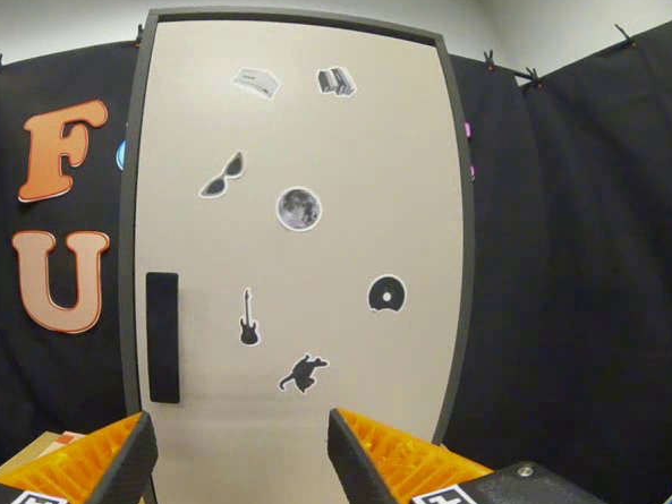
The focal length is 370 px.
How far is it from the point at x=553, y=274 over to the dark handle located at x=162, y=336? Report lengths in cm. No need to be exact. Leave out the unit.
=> 113
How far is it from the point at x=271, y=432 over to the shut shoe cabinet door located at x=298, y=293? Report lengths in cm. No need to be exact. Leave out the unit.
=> 17
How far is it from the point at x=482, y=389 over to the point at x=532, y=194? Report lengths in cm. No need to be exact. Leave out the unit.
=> 68
